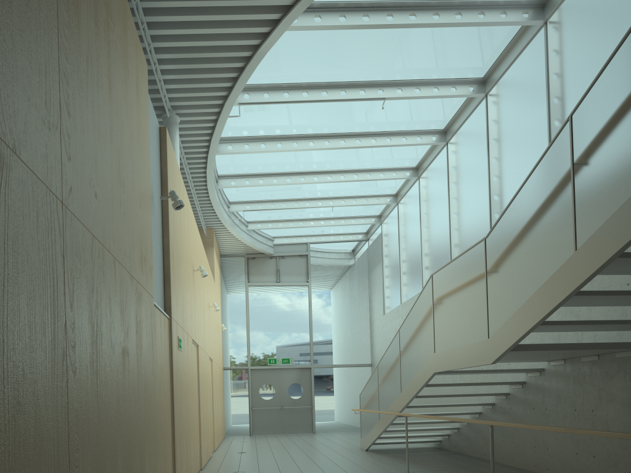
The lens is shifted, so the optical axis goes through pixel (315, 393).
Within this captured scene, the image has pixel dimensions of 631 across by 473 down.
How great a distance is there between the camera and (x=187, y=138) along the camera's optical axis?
837cm

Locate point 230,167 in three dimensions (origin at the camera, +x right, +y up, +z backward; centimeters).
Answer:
(-177, 468, -1087)

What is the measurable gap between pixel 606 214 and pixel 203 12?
4.77 m

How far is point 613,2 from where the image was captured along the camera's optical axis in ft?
18.1

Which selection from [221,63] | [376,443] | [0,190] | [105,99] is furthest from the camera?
[376,443]

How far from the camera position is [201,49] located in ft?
20.4

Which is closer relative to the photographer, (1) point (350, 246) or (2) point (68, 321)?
(2) point (68, 321)

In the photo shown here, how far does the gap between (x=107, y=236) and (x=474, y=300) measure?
3.71 metres

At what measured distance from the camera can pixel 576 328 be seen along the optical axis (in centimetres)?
474

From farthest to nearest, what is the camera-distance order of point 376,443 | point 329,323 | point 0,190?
point 329,323, point 376,443, point 0,190

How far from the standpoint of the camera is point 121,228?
3.47 metres

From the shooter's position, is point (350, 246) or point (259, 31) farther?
point (350, 246)

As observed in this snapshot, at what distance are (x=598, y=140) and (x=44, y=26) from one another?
3.27m

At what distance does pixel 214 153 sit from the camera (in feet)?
29.2

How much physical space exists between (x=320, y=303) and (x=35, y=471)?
15073mm

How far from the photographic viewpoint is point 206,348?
33.3ft

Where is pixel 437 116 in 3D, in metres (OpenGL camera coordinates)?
(2.22, 5.01, -9.48)

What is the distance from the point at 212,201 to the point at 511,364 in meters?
7.14

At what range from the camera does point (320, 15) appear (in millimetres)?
6387

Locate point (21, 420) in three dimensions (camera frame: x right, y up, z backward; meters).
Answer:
(-1.06, -0.10, -1.88)

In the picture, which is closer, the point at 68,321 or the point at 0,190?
the point at 0,190

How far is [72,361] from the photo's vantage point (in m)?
2.44

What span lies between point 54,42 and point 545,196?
3450mm
